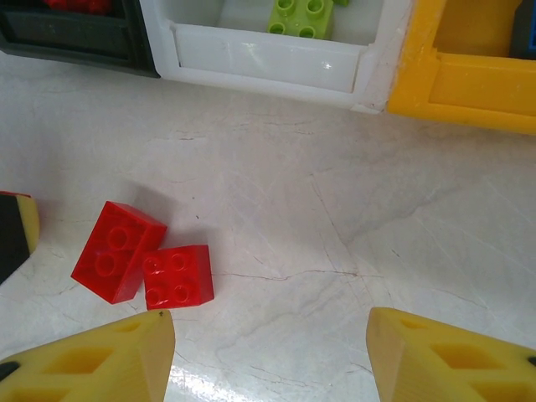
Q1. In the frame, is the red lego @ (x=126, y=234) right or left of the jaws?
A1. Left

Q2. Given the white container @ (x=209, y=42), is the black container @ (x=112, y=41) left or right of it in the image?
A2. Left

Q3. in the photo, does the black container @ (x=112, y=41) have to go down or up to get to the red lego @ (x=126, y=234)?
A3. Down

Q4. down or up in the image to bring the gripper closer to the white container @ (x=209, y=42)?
A4. Up

